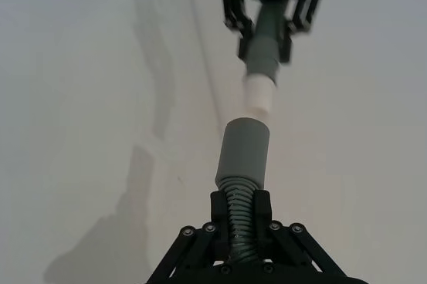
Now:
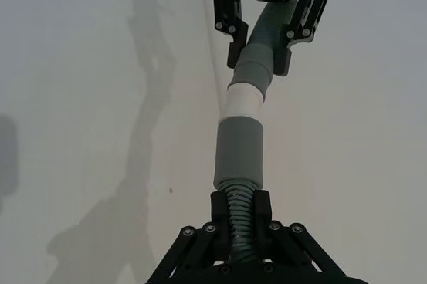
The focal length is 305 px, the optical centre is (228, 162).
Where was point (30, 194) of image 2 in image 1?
[45, 146]
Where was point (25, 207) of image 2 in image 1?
[41, 157]
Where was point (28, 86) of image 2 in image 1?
[36, 51]
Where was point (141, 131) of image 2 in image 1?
[137, 102]
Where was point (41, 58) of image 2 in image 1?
[45, 27]
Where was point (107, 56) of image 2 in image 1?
[103, 32]
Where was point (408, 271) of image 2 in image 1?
[385, 233]
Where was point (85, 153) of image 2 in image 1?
[90, 116]
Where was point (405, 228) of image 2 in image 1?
[380, 194]
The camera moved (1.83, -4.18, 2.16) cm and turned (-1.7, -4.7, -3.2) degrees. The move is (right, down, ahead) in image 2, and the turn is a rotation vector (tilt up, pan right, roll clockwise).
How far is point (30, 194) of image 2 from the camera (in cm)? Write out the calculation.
In image 1: (45, 146)
Lens distortion: small
Corrected for the turn = (45, 146) rotated by (1.7, 4.7, 3.2) degrees = (78, 129)
Parallax in y = 129 − 194 = -65 px
Pixels from centre = 129 − 162 = -33 px
Depth = (focal length × move down − pixels from centre × move ahead) ÷ parallax = (305 × (-4.18) − (-33) × 2.16) ÷ (-65) = (-1274.9 − (-71.28)) ÷ (-65) = -1203.62 ÷ (-65) = 18.5 cm
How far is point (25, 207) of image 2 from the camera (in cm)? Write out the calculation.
In image 1: (41, 157)
Lens distortion: small
Corrected for the turn = (41, 157) rotated by (1.7, 4.7, 3.2) degrees = (74, 139)
Parallax in y = 139 − 207 = -68 px
Pixels from centre = 139 − 162 = -23 px
Depth = (focal length × move down − pixels from centre × move ahead) ÷ parallax = (305 × (-4.18) − (-23) × 2.16) ÷ (-68) = (-1274.9 − (-49.68)) ÷ (-68) = -1225.22 ÷ (-68) = 18.0 cm
